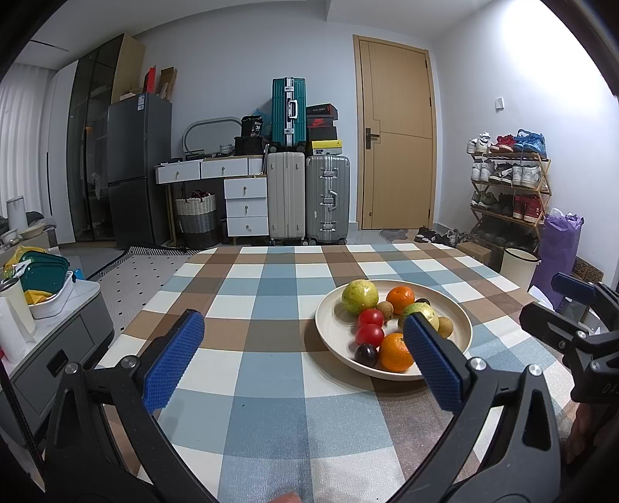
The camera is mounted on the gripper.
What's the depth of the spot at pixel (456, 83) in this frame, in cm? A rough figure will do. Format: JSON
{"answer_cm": 219}
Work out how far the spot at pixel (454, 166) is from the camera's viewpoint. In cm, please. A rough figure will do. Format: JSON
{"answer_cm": 267}
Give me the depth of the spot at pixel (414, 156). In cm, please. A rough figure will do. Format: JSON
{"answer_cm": 288}
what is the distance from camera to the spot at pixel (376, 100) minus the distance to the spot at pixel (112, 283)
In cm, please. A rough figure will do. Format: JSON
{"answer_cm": 110}
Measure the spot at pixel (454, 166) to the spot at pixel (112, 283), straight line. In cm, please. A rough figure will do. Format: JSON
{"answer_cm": 411}
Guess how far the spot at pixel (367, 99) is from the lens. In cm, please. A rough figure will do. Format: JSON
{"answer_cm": 260}
